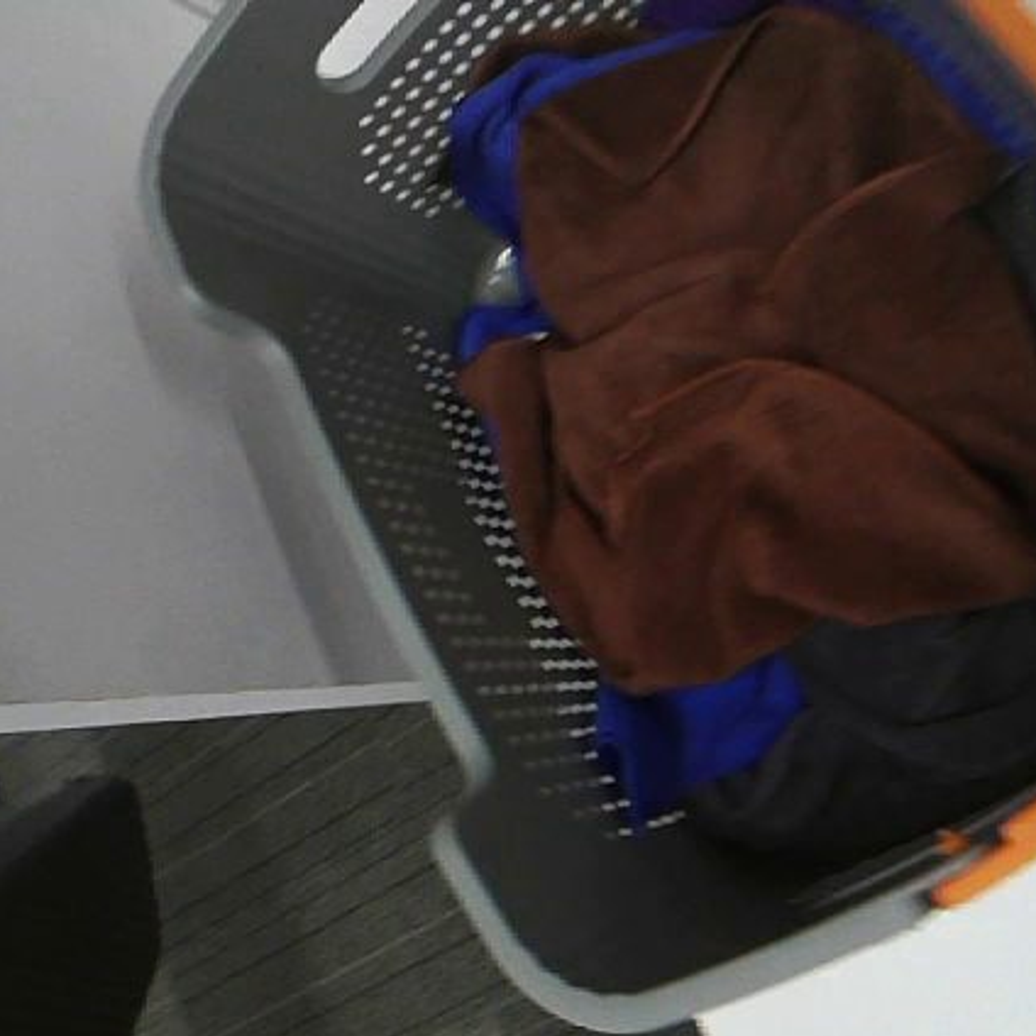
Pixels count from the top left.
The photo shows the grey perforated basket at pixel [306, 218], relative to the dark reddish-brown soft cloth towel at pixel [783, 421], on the left.
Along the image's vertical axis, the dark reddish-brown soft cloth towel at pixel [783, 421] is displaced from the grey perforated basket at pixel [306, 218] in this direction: down.
